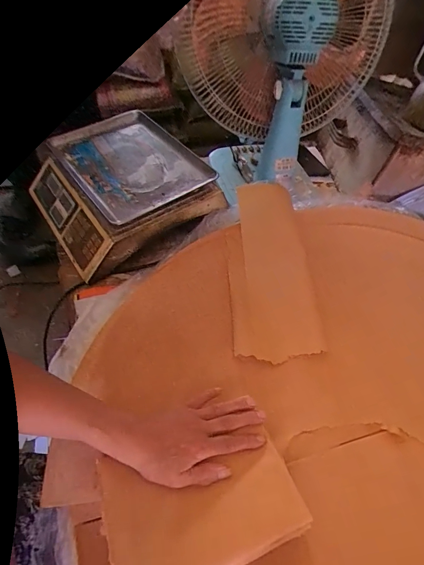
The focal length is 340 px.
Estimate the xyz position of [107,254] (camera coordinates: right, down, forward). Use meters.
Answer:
(-0.188, -0.051, 0.613)

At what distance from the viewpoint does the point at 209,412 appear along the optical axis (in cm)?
42.0

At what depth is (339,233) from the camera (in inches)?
27.32

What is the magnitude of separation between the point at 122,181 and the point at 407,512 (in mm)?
692

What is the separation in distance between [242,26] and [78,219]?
18.19 inches

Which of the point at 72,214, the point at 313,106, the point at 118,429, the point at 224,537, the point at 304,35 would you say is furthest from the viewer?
the point at 313,106

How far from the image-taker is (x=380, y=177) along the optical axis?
0.724 meters

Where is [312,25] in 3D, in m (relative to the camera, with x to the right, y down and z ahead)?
(0.157, -0.404, 0.532)

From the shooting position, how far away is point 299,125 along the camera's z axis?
69.2 cm

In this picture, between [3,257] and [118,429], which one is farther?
[3,257]

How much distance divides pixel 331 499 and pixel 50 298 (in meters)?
1.084

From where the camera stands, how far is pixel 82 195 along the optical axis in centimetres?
64.9

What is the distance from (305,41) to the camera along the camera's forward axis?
0.559 m

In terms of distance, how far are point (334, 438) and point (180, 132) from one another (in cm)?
100.2

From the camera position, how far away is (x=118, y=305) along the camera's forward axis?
0.575 m

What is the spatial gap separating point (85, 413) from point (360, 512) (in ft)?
1.195

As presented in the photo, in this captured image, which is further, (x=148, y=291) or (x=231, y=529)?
(x=148, y=291)

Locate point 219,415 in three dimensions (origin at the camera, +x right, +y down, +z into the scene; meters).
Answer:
(0.009, 0.163, 0.418)

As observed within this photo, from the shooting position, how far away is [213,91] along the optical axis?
2.367 ft

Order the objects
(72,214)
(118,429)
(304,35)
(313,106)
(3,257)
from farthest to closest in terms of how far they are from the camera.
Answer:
(3,257) > (313,106) > (72,214) > (304,35) > (118,429)

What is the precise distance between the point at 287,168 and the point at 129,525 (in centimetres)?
65.0

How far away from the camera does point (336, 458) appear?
1.508 feet

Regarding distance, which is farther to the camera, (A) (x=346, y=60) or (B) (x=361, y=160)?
(B) (x=361, y=160)
